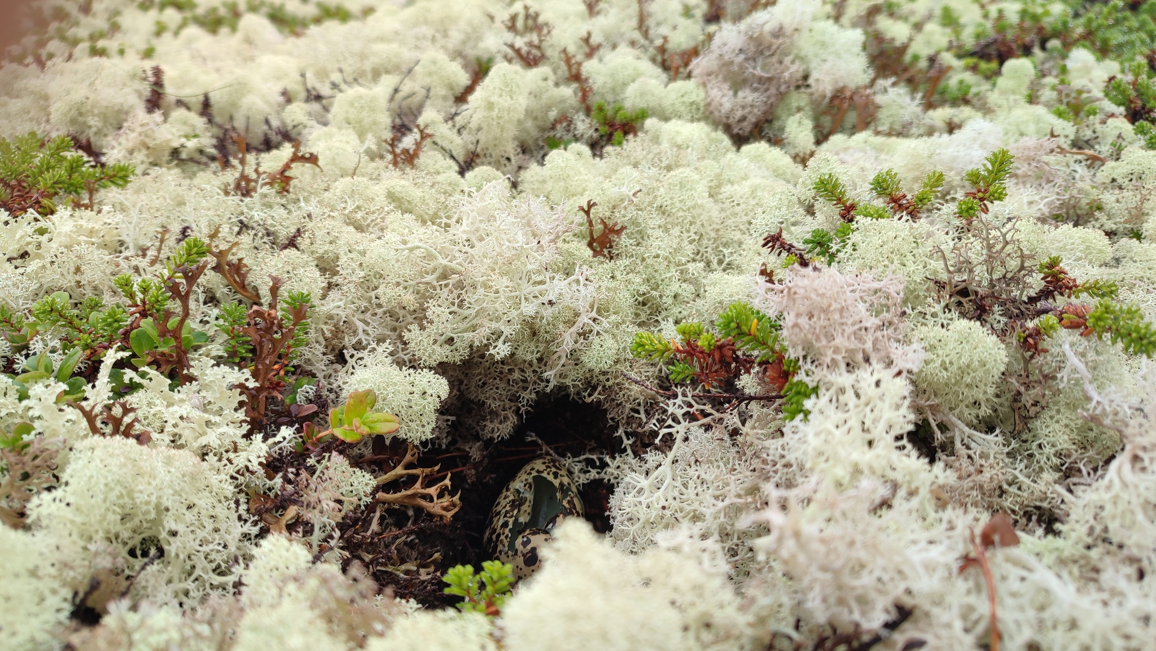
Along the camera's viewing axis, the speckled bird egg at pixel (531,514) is 0.299 meters out.
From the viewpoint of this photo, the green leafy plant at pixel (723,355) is 0.255 meters away.
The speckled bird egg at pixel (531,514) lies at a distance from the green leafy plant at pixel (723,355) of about 0.101 meters.
